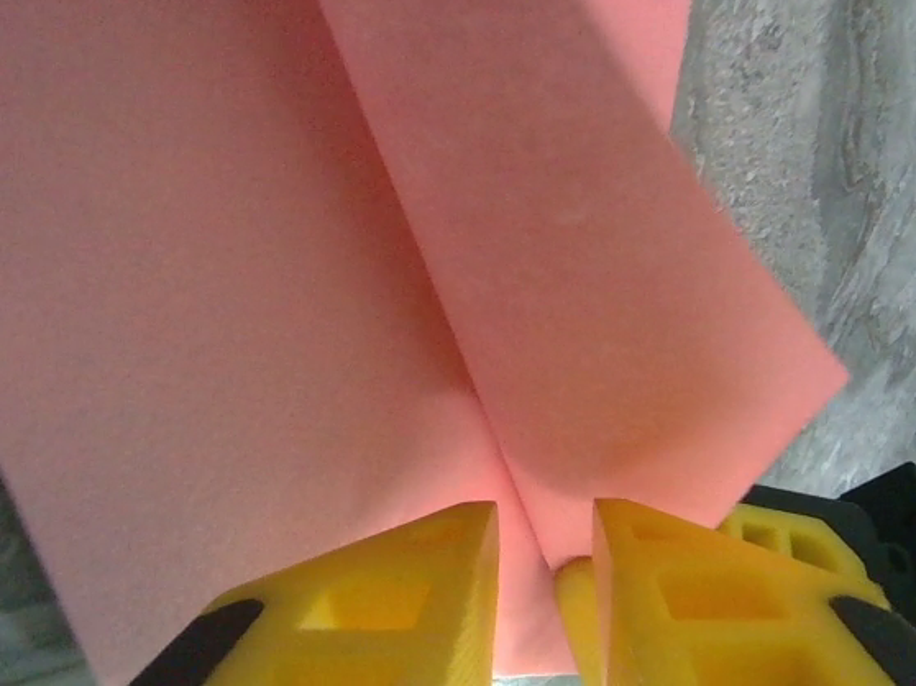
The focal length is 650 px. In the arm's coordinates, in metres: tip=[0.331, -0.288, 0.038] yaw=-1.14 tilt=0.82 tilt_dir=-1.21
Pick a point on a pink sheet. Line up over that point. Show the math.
Pink sheet: pixel (238, 389)
Spot straight below the gripper: (448, 465)
Offset right in the picture: about -0.028 m
Offset up in the picture: about 0.030 m
Picture right, in the arm's axes = (cos(yaw), sin(yaw)) = (cos(-1.14), sin(-1.14)) = (0.418, -0.909)
Picture up, in the arm's axes = (-sin(yaw), cos(yaw)) = (0.909, 0.418)
Move = offset right * picture right + offset up * picture up = -0.028 * (0.418, -0.909) + 0.030 * (0.909, 0.418) = (0.016, 0.038) m
Goal = tip + move = (0.331, -0.288) + (0.016, 0.038) = (0.347, -0.250) m
Length of the move = sqrt(0.016^2 + 0.038^2) = 0.041 m
Lined up to begin with (within 0.02 m)? 0.041 >= 0.02, so no
